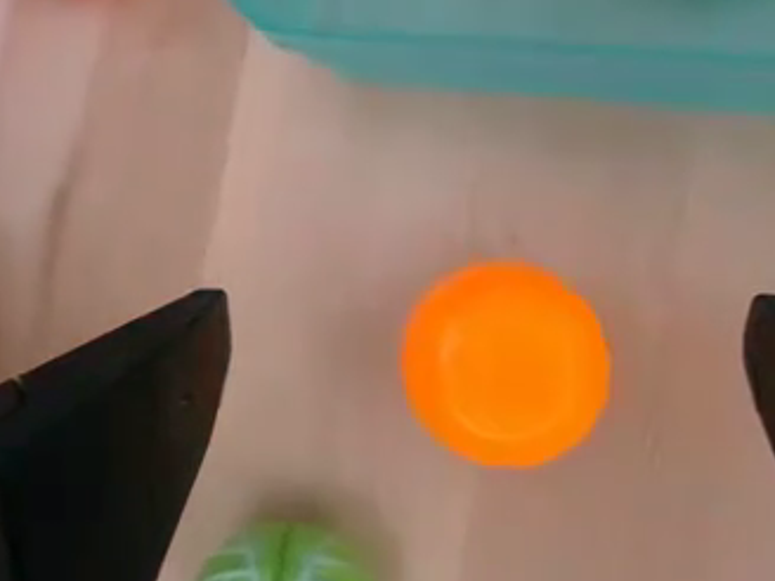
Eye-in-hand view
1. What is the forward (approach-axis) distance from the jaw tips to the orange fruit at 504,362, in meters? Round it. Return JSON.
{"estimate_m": 0.06}
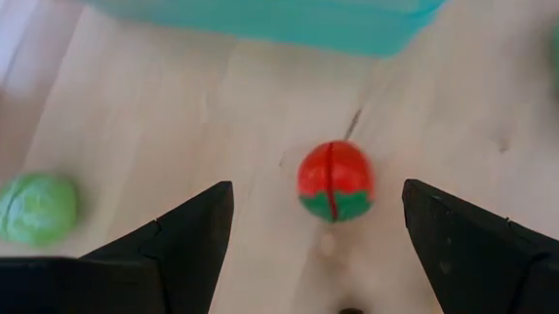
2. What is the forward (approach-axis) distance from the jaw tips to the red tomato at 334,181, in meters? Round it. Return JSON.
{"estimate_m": 0.04}
